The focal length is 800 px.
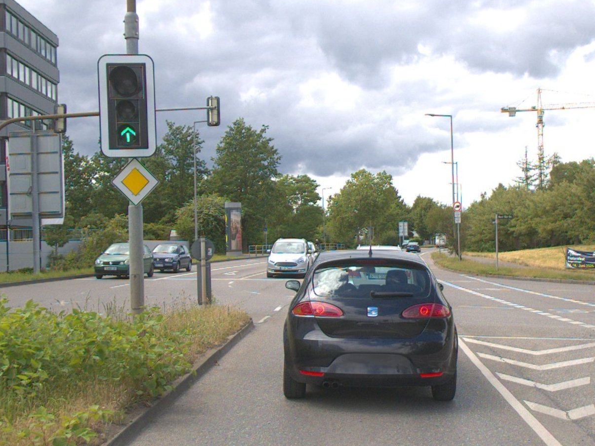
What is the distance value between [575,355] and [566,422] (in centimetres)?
449

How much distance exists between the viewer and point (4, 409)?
566cm

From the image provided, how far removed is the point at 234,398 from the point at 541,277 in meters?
29.7

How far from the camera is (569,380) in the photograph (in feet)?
29.8

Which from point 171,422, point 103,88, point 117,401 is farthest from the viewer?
point 103,88

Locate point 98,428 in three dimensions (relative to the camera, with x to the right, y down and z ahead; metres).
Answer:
(-1.40, 1.39, 5.73)

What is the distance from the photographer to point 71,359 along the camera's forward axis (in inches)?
269

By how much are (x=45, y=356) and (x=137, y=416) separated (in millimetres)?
977

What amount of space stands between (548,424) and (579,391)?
168 cm

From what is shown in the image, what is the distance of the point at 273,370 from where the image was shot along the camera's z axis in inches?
385

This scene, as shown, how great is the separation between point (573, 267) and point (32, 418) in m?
38.4

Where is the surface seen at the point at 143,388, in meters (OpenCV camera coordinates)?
(-1.36, 1.40, 7.13)

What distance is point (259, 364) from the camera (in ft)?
33.5

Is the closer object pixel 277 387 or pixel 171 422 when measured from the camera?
pixel 171 422

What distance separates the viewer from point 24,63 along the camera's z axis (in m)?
69.3

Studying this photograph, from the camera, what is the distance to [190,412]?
7.33 metres

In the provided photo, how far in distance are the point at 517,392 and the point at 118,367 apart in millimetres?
4098

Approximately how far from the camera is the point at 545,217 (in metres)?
60.0

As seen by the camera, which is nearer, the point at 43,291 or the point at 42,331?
the point at 42,331

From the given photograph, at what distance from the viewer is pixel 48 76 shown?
245 feet

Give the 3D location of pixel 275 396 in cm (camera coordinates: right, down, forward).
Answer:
(-22, 167, 806)

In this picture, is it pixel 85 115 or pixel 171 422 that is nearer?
pixel 171 422

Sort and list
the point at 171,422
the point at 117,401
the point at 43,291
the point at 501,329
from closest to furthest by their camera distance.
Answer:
the point at 117,401
the point at 171,422
the point at 501,329
the point at 43,291
